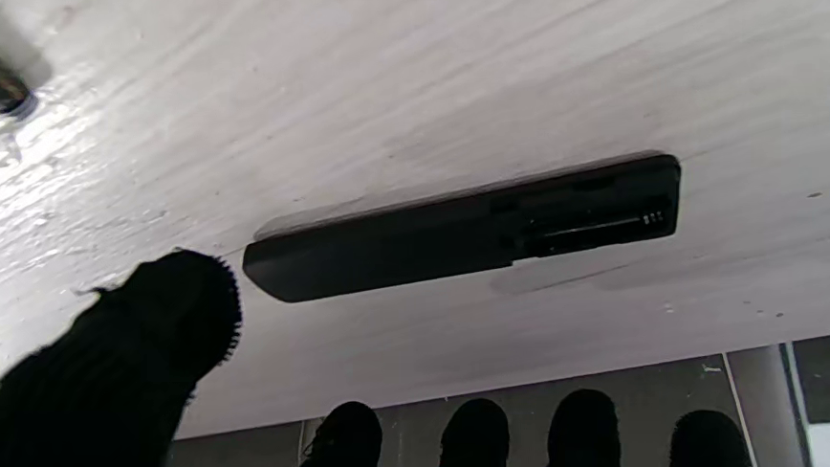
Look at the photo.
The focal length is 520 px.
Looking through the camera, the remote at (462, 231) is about 16.9 centimeters away.
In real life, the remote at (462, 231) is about 14.6 centimeters long.
